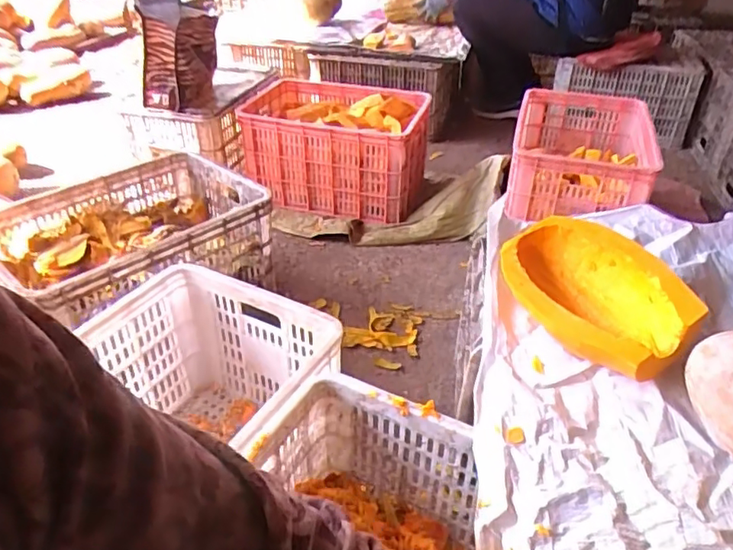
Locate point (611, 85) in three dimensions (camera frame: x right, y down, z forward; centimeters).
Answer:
(86.1, -66.6, 201.9)

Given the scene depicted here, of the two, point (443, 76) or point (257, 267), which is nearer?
point (257, 267)

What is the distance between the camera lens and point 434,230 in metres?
1.662

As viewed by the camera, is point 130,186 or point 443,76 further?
point 443,76

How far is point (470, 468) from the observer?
755 mm

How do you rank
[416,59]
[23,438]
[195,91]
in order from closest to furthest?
[23,438], [195,91], [416,59]

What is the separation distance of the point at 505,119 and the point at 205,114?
3.933ft

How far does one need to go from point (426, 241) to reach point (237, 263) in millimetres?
610

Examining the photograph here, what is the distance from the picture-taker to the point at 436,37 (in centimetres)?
212.8

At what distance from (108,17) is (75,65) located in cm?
51.3

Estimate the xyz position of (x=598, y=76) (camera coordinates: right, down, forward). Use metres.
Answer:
(0.810, -0.693, 2.013)

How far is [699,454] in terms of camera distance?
0.603 metres

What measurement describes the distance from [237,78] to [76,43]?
1144mm

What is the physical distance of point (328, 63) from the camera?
1.962m

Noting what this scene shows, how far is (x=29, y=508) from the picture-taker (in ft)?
0.604

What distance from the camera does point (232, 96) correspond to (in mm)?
1659

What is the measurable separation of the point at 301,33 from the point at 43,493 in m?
2.054

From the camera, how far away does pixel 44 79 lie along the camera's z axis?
200.5cm

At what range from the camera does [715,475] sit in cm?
58.6

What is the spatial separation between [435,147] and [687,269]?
57.96 inches

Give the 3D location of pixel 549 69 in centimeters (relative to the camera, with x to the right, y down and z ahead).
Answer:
(81.7, -91.9, 257.1)

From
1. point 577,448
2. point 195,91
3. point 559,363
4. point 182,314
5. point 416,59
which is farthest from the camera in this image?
point 416,59

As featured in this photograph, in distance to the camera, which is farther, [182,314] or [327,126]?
[327,126]
